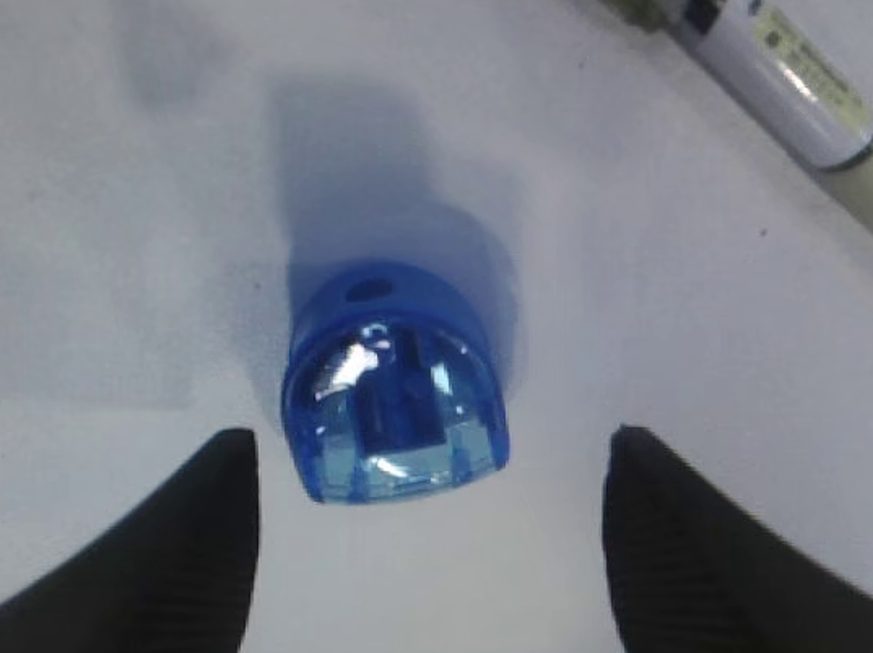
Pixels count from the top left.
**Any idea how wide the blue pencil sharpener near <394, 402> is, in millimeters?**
The blue pencil sharpener near <394, 402>: about 34 mm.

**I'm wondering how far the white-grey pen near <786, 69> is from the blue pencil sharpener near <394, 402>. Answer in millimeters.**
It's about 76 mm.

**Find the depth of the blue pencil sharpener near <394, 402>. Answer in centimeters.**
The blue pencil sharpener near <394, 402> sits about 12.6 cm away.

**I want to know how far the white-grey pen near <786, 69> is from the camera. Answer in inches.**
It's roughly 4.5 in from the lens.

